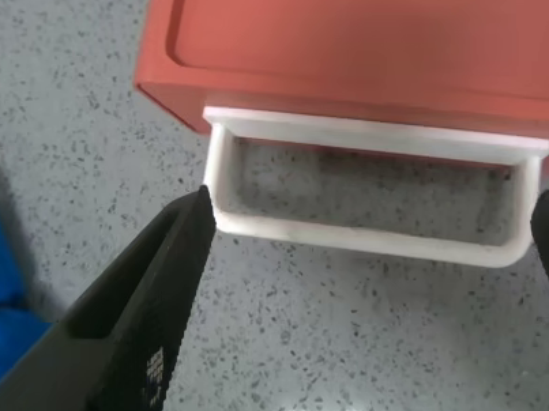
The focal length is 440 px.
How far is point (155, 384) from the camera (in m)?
0.086
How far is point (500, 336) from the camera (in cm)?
22.5
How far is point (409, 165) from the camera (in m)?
0.238
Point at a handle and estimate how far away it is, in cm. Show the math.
Position in the image: (515, 151)
Edges: (364, 250), (378, 123)
Size in the image = √((378 − 364)² + (250 − 123)²) = 128 px
Real size ≈ 5.4 cm
Depth = focal length × real size ÷ size in the image = 440 × 5.4 ÷ 128 = 18.6 cm
